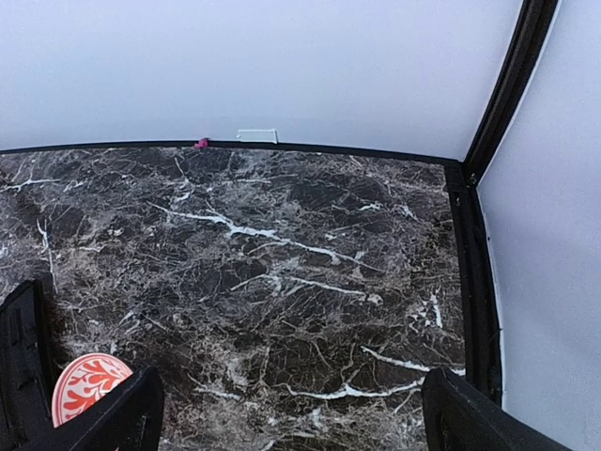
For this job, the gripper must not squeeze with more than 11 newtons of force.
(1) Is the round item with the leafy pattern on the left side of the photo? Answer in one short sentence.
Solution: Yes, the round patterned item is on the left side.
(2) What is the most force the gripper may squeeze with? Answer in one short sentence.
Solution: The gripper may squeeze with at most 11 newtons.
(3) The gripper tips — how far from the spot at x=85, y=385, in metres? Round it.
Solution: 0.27 metres
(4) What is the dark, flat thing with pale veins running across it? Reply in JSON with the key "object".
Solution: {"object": "marble-look work surface"}
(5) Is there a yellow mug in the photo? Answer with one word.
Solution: No
